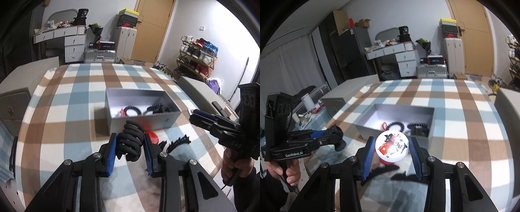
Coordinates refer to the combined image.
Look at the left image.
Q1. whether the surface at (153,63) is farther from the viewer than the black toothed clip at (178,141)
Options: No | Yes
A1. Yes

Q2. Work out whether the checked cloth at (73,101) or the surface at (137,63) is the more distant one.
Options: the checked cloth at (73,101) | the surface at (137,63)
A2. the surface at (137,63)

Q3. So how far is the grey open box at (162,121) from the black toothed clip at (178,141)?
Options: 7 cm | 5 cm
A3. 7 cm

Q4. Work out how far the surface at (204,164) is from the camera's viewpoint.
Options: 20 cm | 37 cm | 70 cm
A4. 20 cm

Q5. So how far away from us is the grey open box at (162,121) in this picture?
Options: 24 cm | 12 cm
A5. 24 cm

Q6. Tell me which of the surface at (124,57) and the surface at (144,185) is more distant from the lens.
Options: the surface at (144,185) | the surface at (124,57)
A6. the surface at (124,57)

